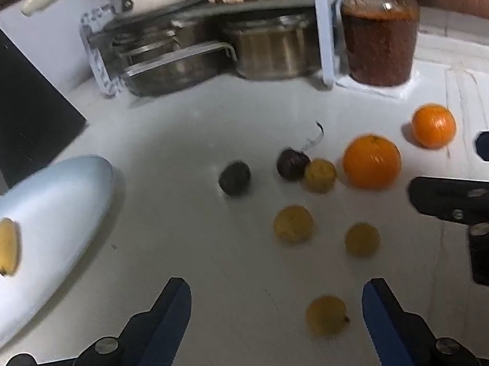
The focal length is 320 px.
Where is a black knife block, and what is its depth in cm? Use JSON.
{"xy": [19, 122], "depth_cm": 31.7}
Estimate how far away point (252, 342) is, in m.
0.18
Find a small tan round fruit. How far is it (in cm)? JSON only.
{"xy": [293, 224], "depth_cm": 22.0}
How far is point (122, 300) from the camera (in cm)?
21.1
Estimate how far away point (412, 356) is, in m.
0.07
